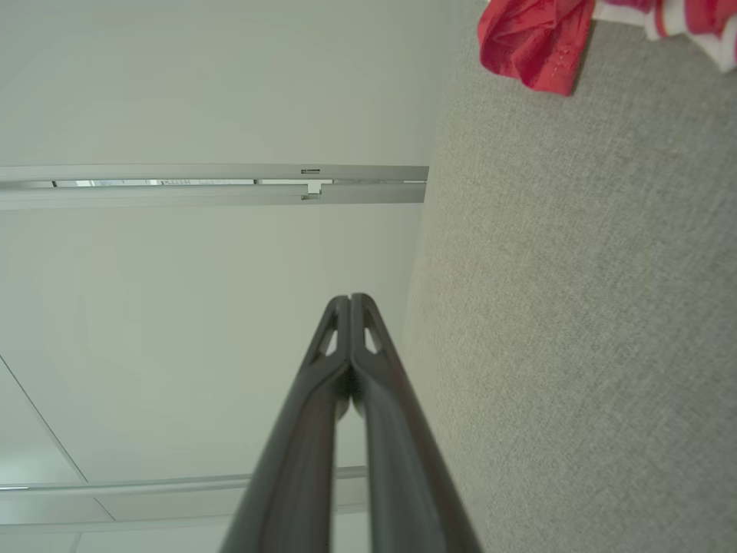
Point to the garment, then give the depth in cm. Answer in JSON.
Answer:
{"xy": [538, 39], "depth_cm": 17.9}

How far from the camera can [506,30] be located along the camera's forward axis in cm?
18.8

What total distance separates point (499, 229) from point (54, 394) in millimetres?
957

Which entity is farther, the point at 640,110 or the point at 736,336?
the point at 640,110

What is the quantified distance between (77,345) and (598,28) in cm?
89.3

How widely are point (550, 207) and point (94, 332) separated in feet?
2.675

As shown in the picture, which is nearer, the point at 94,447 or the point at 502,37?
the point at 502,37

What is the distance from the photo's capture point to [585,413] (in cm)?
18.0

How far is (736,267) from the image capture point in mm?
119

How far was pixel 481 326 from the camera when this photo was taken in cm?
27.0

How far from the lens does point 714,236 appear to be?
0.125m

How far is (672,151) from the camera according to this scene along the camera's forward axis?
0.137 m

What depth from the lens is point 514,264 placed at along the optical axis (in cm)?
23.0

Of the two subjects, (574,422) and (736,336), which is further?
(574,422)

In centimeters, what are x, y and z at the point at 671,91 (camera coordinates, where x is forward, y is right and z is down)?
(13.6, 10.5, -6.5)

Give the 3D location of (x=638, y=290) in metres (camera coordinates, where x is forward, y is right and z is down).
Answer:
(0.152, 0.103, 0.005)

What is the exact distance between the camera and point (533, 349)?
21.4cm

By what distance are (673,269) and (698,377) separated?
1.45 inches
